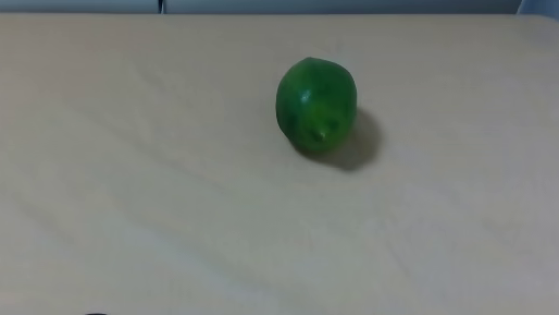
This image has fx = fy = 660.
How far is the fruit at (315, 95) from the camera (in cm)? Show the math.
True size ≈ 7.3 cm
Endpoints: (315, 58), (315, 152)
Size in the image = 152 - 58 = 94 px
Distance = focal length · true size / size in the image = 660 · 7.3 / 94 = 51.3 cm
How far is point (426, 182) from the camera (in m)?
0.528
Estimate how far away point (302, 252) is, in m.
0.479
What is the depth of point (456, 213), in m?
0.508
